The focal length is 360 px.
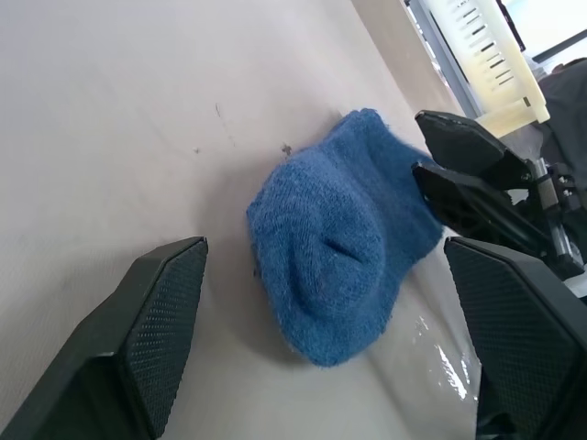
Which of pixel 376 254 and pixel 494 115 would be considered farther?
pixel 494 115

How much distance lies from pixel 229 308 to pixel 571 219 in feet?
0.55

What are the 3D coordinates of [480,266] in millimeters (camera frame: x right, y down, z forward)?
(44, 10, 85)

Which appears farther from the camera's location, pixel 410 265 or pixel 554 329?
pixel 410 265

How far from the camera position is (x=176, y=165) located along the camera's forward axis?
0.378 ft

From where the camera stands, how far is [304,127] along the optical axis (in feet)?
0.62

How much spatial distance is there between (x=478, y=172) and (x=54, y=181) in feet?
0.68

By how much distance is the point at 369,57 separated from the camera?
1.080ft

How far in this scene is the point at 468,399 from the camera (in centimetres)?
19.6

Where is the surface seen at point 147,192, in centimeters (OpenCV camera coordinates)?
(-4.3, -0.9, 10.4)

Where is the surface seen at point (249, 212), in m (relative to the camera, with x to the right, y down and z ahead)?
(-0.015, -0.004, 0.119)

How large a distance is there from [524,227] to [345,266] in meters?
0.11

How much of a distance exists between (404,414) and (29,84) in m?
0.17

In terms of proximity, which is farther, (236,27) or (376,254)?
(236,27)

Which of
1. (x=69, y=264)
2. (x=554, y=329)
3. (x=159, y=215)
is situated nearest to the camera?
(x=554, y=329)

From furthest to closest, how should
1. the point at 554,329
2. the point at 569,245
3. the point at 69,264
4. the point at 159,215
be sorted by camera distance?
1. the point at 569,245
2. the point at 159,215
3. the point at 69,264
4. the point at 554,329

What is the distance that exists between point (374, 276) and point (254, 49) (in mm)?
134

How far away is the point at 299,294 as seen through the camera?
0.11 metres

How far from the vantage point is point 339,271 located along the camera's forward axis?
4.39 inches

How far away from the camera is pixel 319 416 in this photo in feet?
0.37

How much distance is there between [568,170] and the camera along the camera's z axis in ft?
0.61

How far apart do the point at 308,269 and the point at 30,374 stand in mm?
70

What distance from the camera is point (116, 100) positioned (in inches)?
4.30
